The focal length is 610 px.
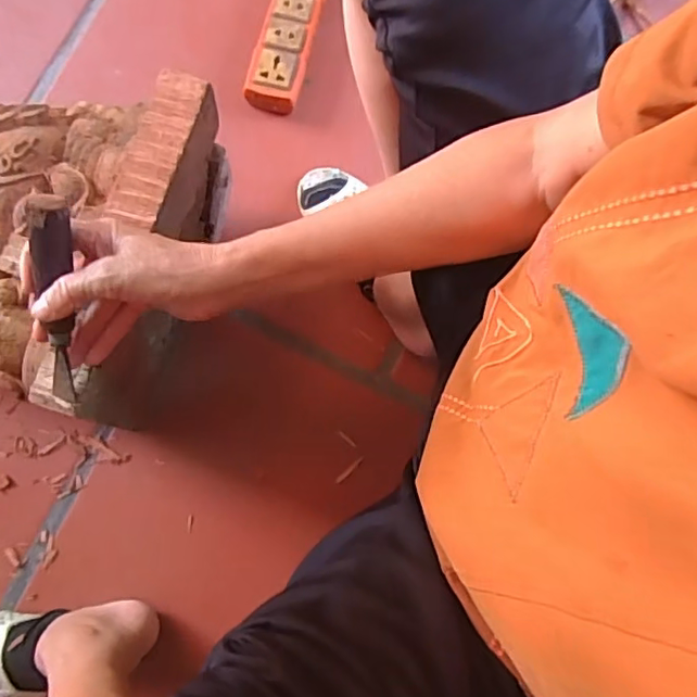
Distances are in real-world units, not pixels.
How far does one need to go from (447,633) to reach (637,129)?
0.935ft

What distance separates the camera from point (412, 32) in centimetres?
37.3

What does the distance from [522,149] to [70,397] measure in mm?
353

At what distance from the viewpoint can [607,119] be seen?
0.314 meters

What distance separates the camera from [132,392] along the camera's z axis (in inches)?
21.47

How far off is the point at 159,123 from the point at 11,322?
0.653 feet

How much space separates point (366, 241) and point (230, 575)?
1.306 feet

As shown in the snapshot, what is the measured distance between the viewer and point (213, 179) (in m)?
0.606

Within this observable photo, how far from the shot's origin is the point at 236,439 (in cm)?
65.2

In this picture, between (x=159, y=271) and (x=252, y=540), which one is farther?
(x=252, y=540)

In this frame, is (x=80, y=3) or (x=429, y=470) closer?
(x=429, y=470)

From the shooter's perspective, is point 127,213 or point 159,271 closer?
point 159,271

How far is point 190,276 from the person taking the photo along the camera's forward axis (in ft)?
1.244

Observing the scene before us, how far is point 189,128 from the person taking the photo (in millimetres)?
489

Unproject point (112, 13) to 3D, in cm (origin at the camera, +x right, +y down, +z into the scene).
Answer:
(-28.7, -40.5, 72.8)

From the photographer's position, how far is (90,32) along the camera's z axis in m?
0.719

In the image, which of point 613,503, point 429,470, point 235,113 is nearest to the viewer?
point 613,503

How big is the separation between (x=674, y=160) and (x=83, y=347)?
0.376 m

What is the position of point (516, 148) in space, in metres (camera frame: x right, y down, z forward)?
(0.100, -0.120, 0.382)

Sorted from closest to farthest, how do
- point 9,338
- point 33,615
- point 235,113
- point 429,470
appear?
point 429,470
point 9,338
point 33,615
point 235,113

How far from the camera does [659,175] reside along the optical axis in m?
0.261

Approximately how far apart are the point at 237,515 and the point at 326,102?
0.485 m

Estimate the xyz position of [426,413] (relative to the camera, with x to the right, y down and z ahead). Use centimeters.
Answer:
(8.4, 7.2, 68.4)
